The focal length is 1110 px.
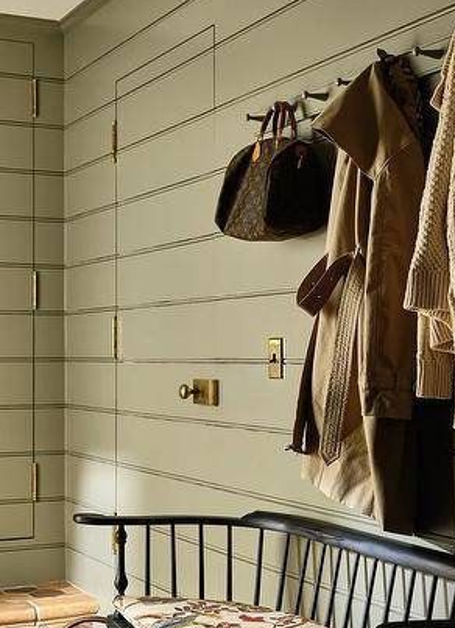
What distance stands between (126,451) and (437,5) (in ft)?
7.38

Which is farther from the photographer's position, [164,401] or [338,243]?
[164,401]

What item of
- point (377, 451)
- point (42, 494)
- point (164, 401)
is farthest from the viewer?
point (42, 494)

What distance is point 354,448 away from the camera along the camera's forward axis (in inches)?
106

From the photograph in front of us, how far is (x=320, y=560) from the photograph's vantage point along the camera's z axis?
9.74 ft

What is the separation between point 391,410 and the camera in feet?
8.19

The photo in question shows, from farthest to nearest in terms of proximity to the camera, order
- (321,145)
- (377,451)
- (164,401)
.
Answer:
(164,401), (321,145), (377,451)

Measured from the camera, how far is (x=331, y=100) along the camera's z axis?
287 cm

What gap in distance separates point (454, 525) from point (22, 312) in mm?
2763

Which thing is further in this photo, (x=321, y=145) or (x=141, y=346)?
(x=141, y=346)

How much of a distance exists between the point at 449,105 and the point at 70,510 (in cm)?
303

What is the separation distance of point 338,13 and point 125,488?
82.0 inches

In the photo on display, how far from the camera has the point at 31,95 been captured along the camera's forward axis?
194 inches

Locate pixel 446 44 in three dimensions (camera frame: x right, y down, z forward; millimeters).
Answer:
(503, -621, 2606)

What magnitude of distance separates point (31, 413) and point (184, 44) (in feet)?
6.06

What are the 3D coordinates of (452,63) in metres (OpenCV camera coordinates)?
(0.48, -0.53, 2.40)

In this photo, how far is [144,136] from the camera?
13.7ft

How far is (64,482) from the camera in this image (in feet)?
16.1

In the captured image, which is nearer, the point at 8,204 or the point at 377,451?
the point at 377,451

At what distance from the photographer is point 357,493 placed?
2.69 m

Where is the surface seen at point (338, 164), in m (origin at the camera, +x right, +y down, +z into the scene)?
(0.27, -0.37, 2.77)

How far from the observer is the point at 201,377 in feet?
12.2

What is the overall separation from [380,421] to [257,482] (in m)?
0.92
